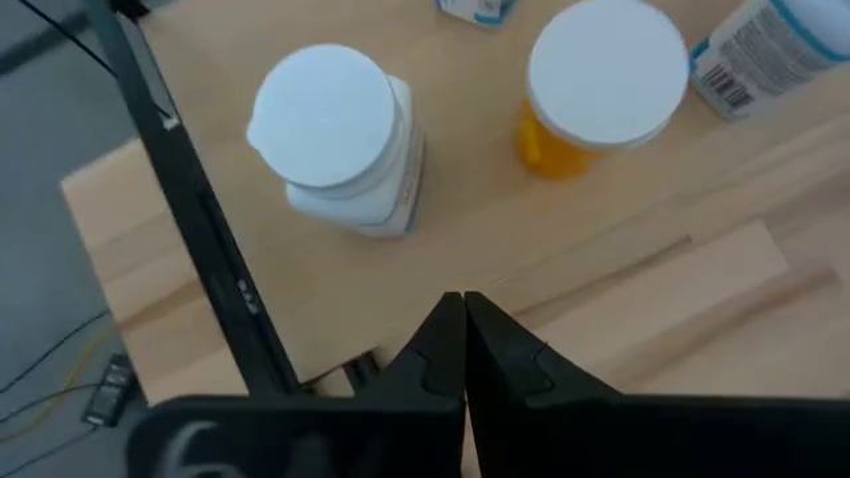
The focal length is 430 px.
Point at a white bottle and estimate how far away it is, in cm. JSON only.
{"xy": [335, 134], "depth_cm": 11.5}
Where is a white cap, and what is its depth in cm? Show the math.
Location: (608, 67)
Edges: (529, 74), (688, 74)
Size in the image = 688 - 529 = 159 px
True size ≈ 4.5 cm
Depth = focal length * true size / size in the image = 430 * 4.5 / 159 = 12.2 cm
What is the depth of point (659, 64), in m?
0.122
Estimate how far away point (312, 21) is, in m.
0.204
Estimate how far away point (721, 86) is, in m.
0.171
